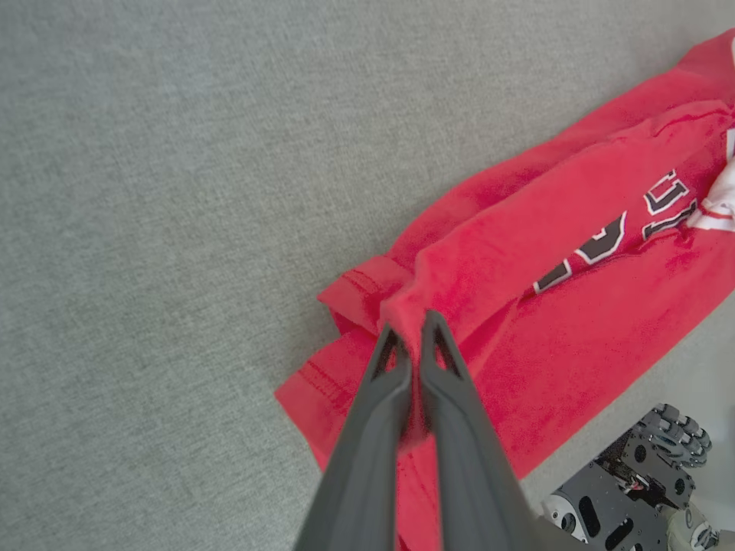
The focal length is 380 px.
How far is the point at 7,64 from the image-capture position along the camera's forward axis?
5.58 inches

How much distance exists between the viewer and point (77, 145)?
0.142 m

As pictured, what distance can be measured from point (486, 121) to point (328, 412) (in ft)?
0.513

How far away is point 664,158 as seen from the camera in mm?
174

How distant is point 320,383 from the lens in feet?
0.435

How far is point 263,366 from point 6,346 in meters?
0.080

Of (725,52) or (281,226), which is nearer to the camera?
(281,226)

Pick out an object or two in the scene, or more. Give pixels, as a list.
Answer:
- garment (576, 260)

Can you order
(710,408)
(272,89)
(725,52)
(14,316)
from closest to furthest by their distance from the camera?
(14,316) → (272,89) → (725,52) → (710,408)

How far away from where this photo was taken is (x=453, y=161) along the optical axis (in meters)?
0.179

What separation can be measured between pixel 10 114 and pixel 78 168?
3.1cm

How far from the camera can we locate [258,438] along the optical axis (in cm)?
14.4

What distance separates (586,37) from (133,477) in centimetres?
32.3

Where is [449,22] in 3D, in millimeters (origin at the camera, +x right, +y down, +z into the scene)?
(43, -136, 195)

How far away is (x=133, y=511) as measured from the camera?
133 millimetres

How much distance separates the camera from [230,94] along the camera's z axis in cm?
15.8

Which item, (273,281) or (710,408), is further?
(710,408)

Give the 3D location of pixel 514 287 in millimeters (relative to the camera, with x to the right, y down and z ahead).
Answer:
(55, 4, 138)
